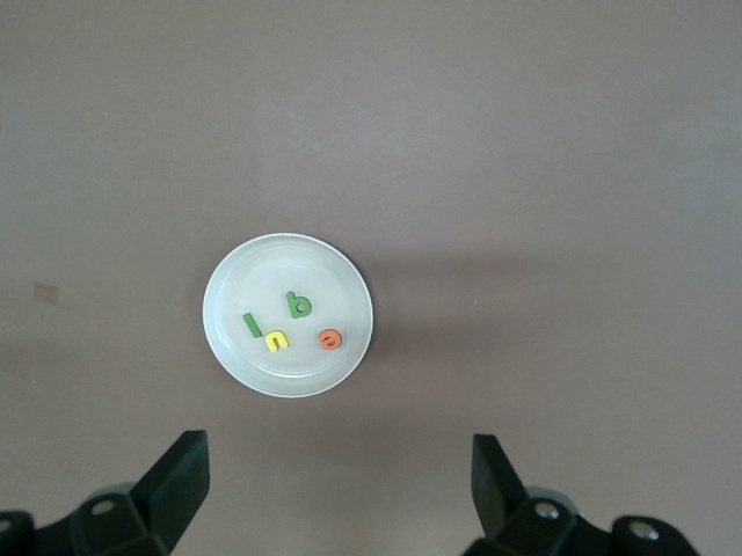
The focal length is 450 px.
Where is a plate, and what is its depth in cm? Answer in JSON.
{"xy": [286, 301], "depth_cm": 53.8}
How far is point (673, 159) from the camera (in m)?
0.50
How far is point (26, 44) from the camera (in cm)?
49.6
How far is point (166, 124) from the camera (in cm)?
50.8
